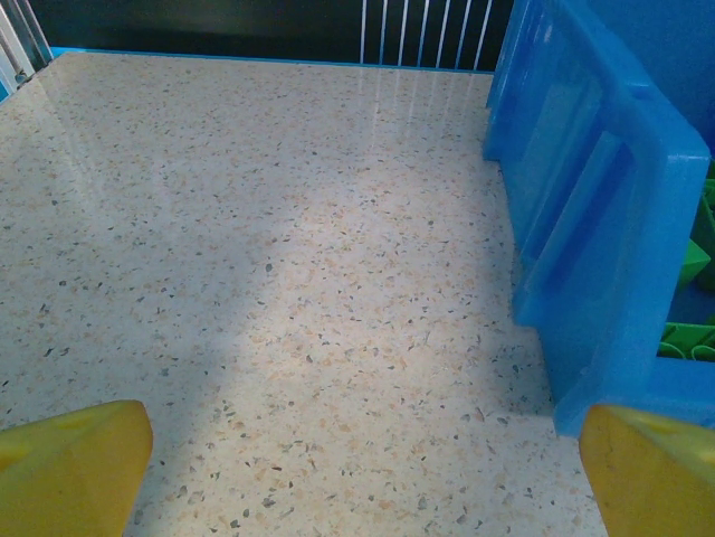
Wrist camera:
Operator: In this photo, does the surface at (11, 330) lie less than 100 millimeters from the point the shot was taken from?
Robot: No.
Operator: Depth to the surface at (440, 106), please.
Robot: Roughly 346 millimeters.
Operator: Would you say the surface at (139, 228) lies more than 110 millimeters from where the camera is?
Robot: Yes.
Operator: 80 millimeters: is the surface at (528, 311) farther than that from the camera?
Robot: Yes.
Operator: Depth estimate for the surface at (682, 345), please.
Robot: Roughly 183 millimeters.
